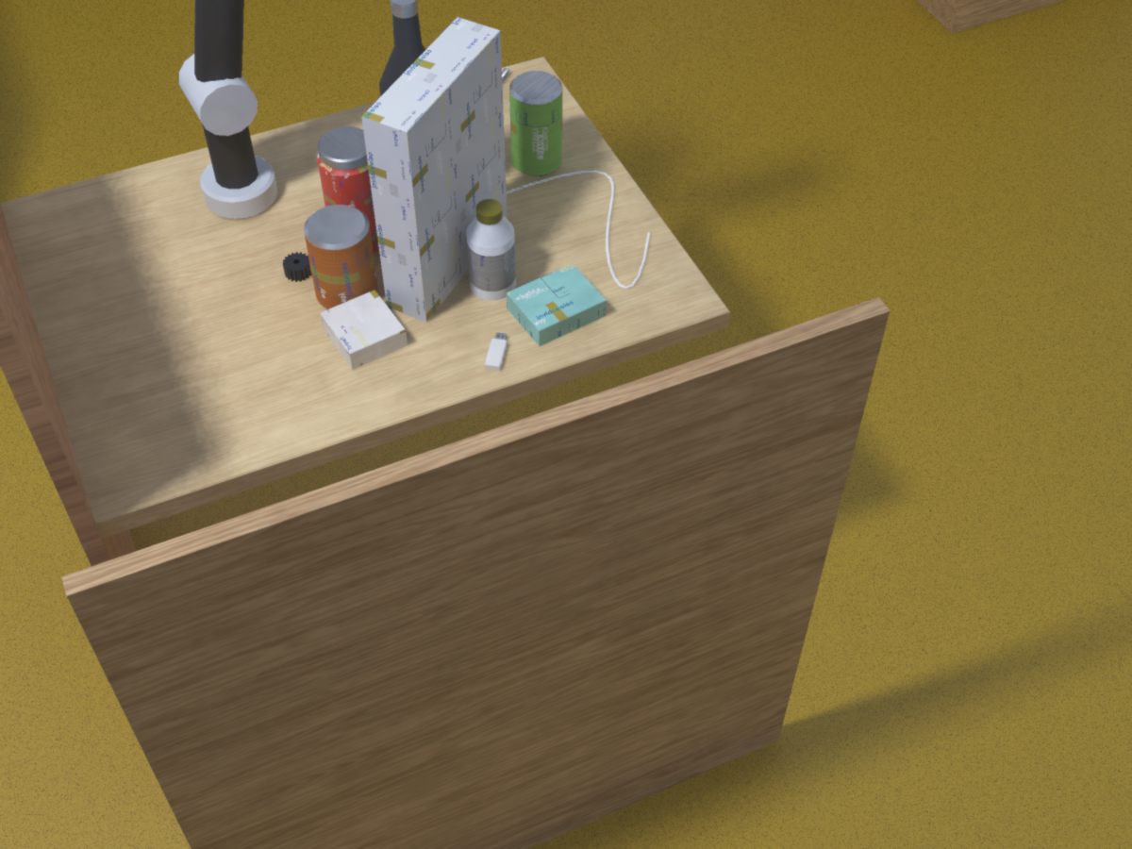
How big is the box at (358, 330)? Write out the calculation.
Physical span ~ 7.6 cm
Endpoints: (333, 342), (393, 316)
Apparent span = sqrt((393 - 333)**2 + (342 - 316)**2) = 65 px
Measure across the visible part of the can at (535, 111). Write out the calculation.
Physical span ~ 13.2 cm
Endpoints: (535, 71), (535, 175)
Apparent span = 175 - 71 = 104 px
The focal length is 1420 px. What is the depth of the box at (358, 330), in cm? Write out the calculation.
Distance = focal length * physical span / apparent span = 1420 * 7.6 / 65 = 166.0 cm
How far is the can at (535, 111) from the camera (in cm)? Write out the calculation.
Distance = focal length * physical span / apparent span = 1420 * 13.2 / 104 = 180.2 cm
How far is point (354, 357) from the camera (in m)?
1.596
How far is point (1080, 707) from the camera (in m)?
2.065
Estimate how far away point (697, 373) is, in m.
1.297
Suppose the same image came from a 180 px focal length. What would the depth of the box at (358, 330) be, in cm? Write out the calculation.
Distance = focal length * physical span / apparent span = 180 * 7.6 / 65 = 21.0 cm
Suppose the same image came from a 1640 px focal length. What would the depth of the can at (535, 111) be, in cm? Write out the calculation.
Distance = focal length * physical span / apparent span = 1640 * 13.2 / 104 = 208.2 cm
